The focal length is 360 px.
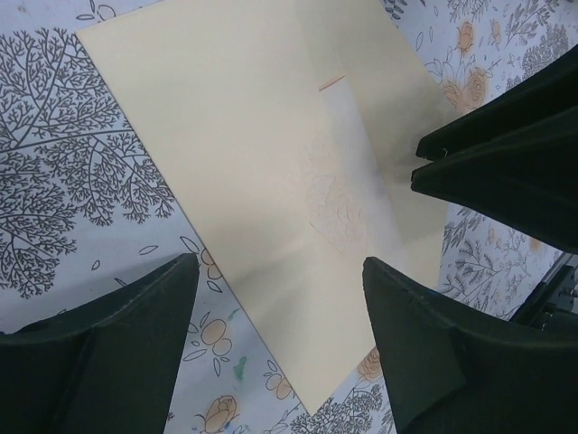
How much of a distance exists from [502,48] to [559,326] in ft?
0.99

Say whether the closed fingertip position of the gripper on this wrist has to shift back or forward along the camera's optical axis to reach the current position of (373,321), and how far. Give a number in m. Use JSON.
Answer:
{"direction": "back", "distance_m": 0.018}

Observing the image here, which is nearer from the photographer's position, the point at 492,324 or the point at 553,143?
the point at 492,324

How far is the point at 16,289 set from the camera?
0.12 m

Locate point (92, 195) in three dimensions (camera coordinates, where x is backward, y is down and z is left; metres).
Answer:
(-0.127, -0.009, 0.068)

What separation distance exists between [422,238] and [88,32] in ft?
0.74

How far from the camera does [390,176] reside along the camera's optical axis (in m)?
0.22

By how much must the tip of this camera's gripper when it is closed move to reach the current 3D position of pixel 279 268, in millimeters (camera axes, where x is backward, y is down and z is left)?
(-31, 7, 0)

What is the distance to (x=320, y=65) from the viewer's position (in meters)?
0.18

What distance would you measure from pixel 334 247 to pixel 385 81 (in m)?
0.10

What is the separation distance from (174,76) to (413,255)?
0.19m

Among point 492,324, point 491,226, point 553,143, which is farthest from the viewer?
point 491,226

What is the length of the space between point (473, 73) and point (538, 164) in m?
0.15

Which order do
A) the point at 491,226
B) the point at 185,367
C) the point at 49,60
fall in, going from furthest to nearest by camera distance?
the point at 491,226, the point at 185,367, the point at 49,60

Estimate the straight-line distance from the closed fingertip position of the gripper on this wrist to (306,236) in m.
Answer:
0.04

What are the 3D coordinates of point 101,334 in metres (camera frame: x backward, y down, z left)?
(-0.071, 0.023, 0.037)

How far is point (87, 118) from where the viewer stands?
0.12m

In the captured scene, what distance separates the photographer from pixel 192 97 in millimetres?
143

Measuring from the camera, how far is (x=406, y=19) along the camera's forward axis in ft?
0.69

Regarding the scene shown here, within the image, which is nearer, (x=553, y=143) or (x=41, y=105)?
(x=41, y=105)

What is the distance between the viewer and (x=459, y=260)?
286 millimetres

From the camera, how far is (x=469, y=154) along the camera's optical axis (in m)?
0.16

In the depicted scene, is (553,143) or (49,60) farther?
(553,143)

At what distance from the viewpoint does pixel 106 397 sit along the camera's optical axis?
73 mm

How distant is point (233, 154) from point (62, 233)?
7.3 centimetres

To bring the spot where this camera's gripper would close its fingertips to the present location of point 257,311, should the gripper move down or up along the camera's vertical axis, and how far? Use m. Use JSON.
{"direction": "down", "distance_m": 0.027}

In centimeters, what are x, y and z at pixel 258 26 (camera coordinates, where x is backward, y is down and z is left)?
(-15.5, -8.5, 1.0)
